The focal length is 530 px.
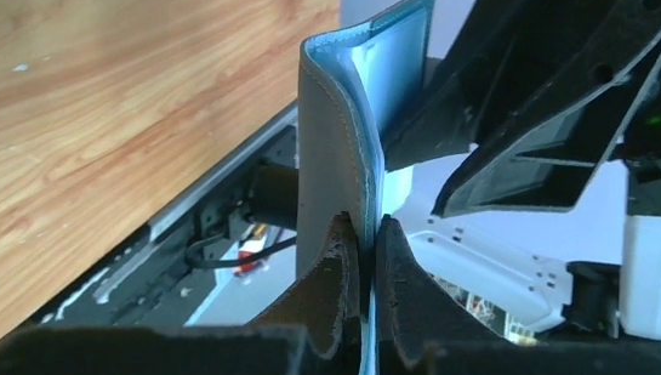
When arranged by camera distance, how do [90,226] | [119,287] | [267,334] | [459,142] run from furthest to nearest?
[119,287] → [90,226] → [459,142] → [267,334]

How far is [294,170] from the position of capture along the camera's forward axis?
53.4 cm

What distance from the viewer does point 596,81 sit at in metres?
0.191

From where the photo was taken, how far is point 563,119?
203mm

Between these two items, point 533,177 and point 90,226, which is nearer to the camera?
point 533,177

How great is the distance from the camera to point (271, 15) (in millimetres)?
505

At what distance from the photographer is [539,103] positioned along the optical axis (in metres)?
0.193

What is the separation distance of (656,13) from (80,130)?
0.977 feet

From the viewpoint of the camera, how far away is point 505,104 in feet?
0.785

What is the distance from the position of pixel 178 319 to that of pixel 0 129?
0.251 meters

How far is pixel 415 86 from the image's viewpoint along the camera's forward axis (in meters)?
0.210

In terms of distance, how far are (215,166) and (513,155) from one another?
32.9cm

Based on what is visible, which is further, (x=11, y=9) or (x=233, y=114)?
(x=233, y=114)

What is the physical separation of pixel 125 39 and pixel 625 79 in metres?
0.280

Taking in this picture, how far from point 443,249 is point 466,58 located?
0.294m

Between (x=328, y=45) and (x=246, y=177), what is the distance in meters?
0.370

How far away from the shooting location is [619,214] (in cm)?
72.9

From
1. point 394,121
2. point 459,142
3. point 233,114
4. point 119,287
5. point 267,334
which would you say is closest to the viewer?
point 267,334

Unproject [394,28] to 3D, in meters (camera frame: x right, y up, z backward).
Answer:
(0.023, 0.056, -0.181)

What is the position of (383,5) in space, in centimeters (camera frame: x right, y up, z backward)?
(7.4, 25.1, -71.0)

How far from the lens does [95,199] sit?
0.340 metres

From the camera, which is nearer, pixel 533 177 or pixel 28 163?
pixel 533 177

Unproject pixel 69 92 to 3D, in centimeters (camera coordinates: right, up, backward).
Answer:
(-14.3, 5.3, -29.9)
